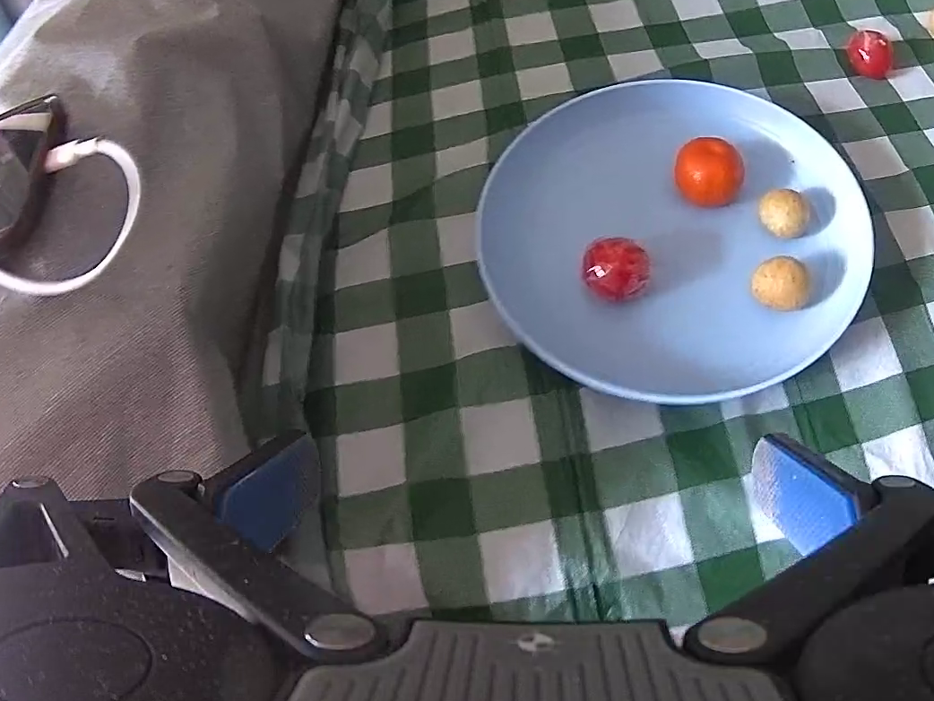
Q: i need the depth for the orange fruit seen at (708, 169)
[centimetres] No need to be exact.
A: About 33cm.
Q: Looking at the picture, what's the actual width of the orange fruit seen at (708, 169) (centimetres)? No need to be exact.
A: I'd estimate 4cm.
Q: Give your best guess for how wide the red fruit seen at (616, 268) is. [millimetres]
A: Around 33mm, I'd say.
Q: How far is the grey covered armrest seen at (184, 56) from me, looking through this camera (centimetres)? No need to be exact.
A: Maybe 29cm.
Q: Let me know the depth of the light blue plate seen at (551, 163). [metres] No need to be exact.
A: 0.36m from the camera.
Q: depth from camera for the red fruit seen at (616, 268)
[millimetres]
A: It's about 305mm away.
